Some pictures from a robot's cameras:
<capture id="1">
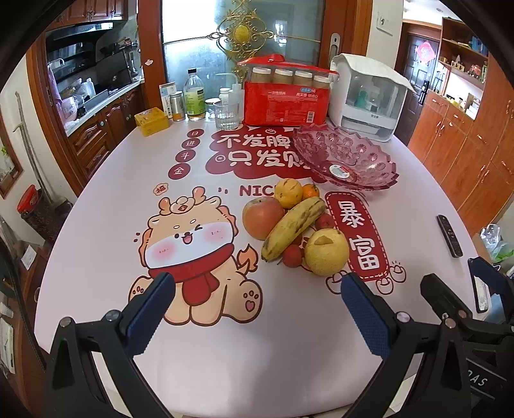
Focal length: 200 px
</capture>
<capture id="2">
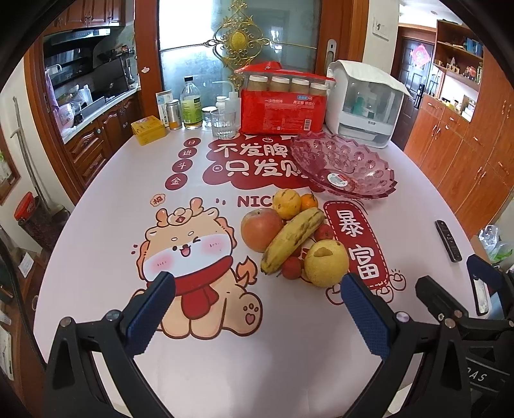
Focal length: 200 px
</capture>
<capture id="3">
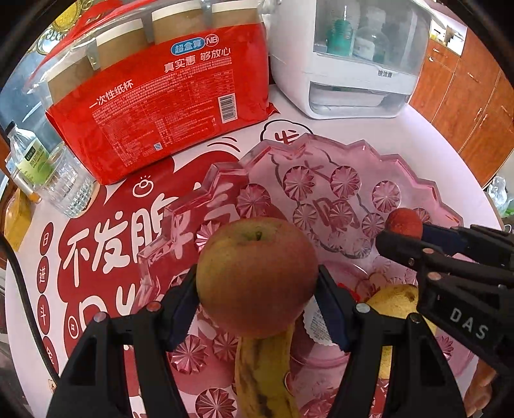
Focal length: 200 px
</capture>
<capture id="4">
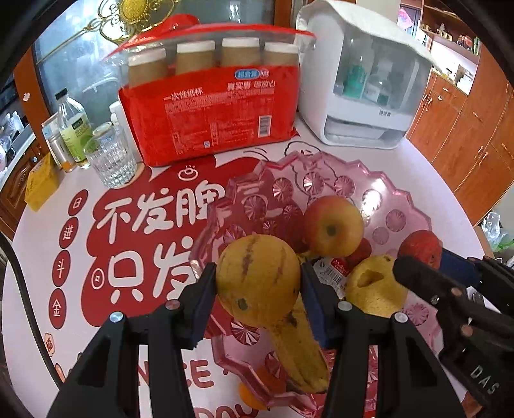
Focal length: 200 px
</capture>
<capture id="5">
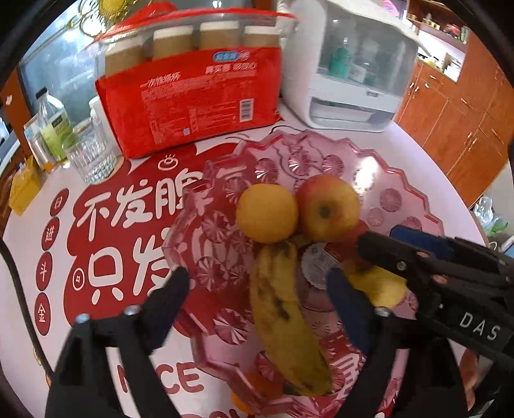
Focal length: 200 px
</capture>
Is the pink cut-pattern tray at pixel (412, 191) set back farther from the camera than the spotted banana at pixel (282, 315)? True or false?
True.
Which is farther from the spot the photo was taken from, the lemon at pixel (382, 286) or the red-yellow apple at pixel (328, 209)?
The red-yellow apple.
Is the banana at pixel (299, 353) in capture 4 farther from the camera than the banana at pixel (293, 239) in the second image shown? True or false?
False.
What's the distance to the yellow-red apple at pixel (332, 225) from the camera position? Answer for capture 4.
Around 18.4 centimetres.
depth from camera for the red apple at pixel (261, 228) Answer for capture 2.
Around 29.3 centimetres.
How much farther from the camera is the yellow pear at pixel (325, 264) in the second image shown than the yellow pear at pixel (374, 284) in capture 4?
10.5 centimetres.
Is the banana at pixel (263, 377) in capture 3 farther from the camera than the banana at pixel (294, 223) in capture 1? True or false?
False.
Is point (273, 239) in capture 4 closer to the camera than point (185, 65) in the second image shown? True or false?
True.
